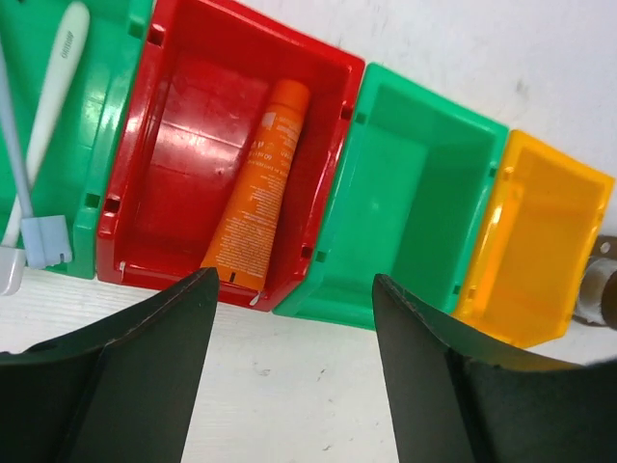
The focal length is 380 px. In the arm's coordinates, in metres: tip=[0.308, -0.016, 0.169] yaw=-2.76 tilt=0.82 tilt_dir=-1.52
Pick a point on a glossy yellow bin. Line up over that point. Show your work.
Glossy yellow bin: at (549, 200)
Going straight down, the gripper lands at: (246, 241)
Error right in the picture ≈ 0.282 m
Error up in the picture ≈ 0.026 m
Picture right, in the arm's axes = (cos(yaw), sin(yaw)) = (cos(-2.76), sin(-2.76)) = (-0.928, -0.372)
Picture up, in the arm's axes = (-sin(yaw), cos(yaw)) = (0.372, -0.928)
Move = error right * picture right + error up * picture up = 0.282 * (-0.928, -0.372) + 0.026 * (0.372, -0.928) = (-0.252, -0.129) m
Target = tip + move = (0.308, -0.016) + (-0.252, -0.129) = (0.056, -0.145) m
Distance to move = sqrt((-0.252)^2 + (-0.129)^2) = 0.283 m
Lined up already (within 0.02 m)? 0.283 >= 0.02, so no
